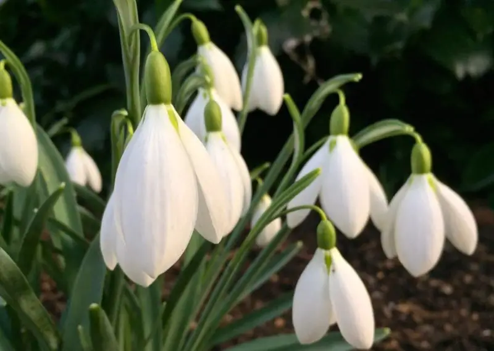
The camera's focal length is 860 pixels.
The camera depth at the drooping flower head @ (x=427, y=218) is 7 inches.
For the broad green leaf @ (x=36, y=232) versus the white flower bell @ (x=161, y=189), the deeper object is the broad green leaf.
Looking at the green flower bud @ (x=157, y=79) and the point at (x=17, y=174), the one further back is the point at (x=17, y=174).
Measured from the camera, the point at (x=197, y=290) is 8 inches away.
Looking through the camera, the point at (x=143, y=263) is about 5 inches away.
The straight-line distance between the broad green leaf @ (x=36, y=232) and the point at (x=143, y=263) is 2 inches.
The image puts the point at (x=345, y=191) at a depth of 7 inches.
